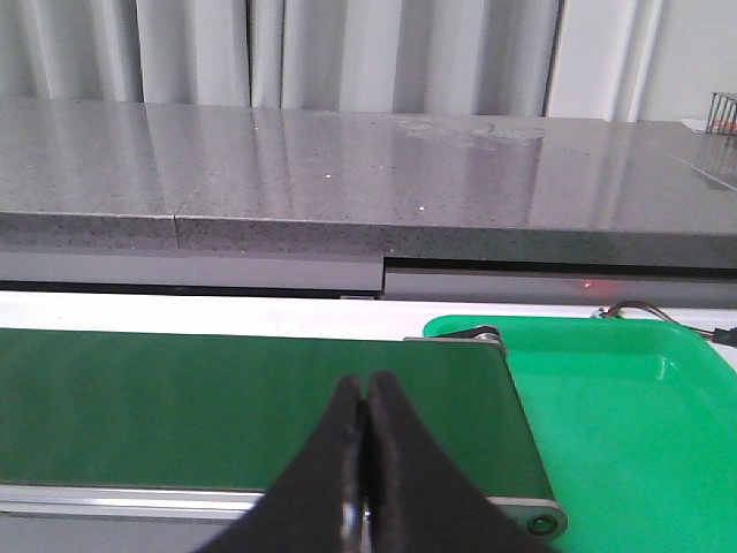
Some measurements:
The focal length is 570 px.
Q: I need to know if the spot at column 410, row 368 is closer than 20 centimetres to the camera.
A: No
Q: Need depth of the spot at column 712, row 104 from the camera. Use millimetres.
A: 1130 millimetres
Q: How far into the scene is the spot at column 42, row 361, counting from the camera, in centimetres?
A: 40.5 centimetres
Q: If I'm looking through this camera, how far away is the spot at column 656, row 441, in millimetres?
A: 442 millimetres
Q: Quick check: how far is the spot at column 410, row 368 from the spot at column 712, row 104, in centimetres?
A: 104.7 centimetres
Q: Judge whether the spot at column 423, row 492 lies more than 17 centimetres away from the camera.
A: No
